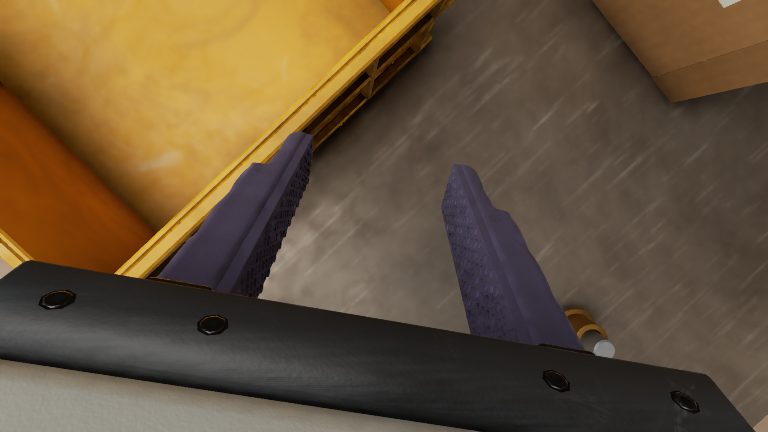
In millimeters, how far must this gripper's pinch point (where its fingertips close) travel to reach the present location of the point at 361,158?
184

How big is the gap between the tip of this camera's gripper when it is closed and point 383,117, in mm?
190

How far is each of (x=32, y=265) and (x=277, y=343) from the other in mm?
44

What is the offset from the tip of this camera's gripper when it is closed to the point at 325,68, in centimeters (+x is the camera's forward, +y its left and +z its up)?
(16.6, 4.8, 10.6)

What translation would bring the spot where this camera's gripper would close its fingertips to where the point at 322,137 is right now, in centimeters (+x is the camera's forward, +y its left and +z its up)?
(16.4, 5.0, 4.6)

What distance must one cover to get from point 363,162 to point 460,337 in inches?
12.50

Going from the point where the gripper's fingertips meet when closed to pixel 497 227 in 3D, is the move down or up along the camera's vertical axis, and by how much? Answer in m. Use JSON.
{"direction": "down", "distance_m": 0.025}

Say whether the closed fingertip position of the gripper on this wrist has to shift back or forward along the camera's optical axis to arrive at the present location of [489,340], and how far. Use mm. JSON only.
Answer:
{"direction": "back", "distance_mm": 126}

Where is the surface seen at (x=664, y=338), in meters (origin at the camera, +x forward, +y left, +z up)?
(0.425, -0.273, -0.119)

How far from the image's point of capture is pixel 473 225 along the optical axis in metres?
0.154

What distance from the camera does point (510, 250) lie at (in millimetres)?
137

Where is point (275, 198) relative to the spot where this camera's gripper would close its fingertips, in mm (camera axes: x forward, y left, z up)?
(-70, 32, -15)

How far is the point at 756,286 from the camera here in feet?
1.400

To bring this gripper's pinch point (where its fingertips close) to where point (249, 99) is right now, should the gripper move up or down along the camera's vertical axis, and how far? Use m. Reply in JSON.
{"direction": "up", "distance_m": 0.079}

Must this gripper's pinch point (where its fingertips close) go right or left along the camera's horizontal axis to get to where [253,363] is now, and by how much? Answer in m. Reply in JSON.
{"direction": "left", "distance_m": 0.018}

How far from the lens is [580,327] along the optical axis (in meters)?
0.381

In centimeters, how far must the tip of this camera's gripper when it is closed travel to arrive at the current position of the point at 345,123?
18.9

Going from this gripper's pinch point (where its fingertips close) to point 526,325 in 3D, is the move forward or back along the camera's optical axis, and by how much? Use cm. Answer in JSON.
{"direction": "back", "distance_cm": 10.1}

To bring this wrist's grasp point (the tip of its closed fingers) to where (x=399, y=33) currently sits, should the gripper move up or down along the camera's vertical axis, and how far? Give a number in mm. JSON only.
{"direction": "up", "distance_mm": 80}
